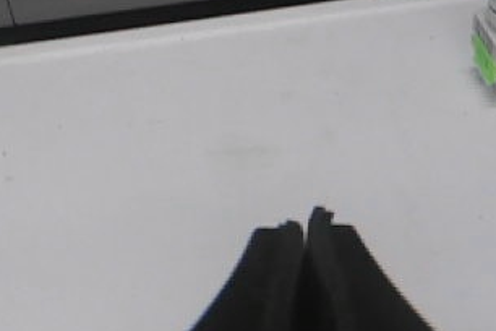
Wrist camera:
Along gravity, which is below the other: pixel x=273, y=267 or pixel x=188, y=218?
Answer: Pixel x=188, y=218
